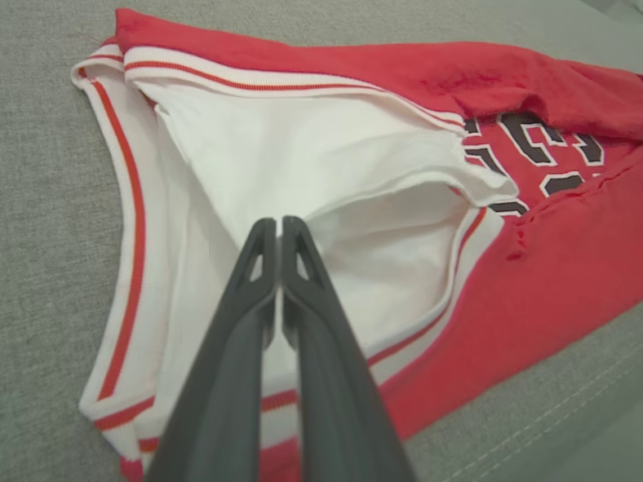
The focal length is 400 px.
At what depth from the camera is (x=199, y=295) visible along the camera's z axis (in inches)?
4.92

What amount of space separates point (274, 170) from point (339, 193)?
26mm

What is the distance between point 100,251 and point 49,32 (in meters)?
0.133

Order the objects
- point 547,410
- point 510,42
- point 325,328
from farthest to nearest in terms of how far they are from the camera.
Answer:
point 510,42, point 547,410, point 325,328

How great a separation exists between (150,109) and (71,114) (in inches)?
1.30

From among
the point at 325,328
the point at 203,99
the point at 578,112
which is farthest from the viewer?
the point at 578,112

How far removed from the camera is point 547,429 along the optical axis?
180mm

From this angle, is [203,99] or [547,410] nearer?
[203,99]

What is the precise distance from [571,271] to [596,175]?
0.079 metres

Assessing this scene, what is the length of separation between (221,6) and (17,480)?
0.257 metres

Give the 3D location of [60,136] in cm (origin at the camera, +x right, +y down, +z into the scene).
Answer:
(-10.4, -4.2, 14.3)

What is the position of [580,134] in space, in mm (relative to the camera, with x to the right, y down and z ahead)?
(162, -68, 270)

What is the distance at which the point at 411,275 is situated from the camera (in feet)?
0.500

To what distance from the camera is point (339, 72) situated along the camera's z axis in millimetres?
203

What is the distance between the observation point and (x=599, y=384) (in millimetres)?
204

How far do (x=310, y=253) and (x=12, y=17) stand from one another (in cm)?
21.1

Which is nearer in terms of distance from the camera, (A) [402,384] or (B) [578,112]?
(A) [402,384]

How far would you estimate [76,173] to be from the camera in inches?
5.43

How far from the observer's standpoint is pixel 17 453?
98mm

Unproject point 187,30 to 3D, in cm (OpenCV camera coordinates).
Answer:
(-6.6, -10.5, 18.3)

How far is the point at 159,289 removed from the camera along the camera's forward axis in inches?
4.93

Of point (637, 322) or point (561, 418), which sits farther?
point (637, 322)

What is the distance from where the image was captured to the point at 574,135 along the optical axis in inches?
10.48
